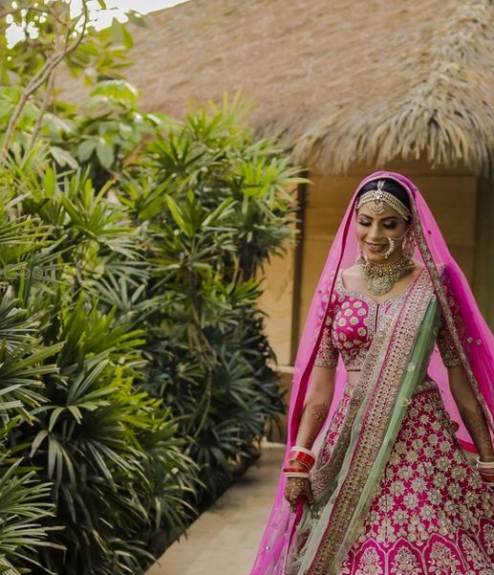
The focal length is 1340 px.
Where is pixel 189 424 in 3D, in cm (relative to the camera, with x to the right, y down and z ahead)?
(-36, 87, 859)

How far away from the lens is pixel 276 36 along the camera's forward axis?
12.2 metres

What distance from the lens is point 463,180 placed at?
11299mm

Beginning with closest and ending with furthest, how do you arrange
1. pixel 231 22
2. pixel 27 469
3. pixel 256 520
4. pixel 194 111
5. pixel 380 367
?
pixel 380 367 < pixel 27 469 < pixel 256 520 < pixel 194 111 < pixel 231 22

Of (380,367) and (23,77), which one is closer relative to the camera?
(380,367)

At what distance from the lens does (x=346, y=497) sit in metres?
4.01

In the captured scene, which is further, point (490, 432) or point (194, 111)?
point (194, 111)

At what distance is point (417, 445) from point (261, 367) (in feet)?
20.0

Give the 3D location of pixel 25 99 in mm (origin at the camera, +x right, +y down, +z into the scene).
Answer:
(-1106, -937, 6783)

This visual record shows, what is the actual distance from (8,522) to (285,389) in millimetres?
6460

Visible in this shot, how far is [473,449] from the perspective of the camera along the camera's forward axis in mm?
4216

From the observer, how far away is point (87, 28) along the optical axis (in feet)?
23.9

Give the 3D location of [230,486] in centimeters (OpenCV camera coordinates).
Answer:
(-11, 136, 923)

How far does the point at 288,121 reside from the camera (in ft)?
33.9

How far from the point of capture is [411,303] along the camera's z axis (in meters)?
4.11

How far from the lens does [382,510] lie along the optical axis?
397 centimetres

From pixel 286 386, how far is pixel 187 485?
2868mm

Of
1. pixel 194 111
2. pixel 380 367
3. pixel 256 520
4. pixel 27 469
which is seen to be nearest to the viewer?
pixel 380 367

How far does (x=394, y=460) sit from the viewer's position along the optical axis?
4.00 metres

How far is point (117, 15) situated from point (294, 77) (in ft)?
12.2

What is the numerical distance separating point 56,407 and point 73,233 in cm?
120

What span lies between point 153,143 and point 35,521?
12.7 feet

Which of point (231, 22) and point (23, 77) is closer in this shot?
point (23, 77)
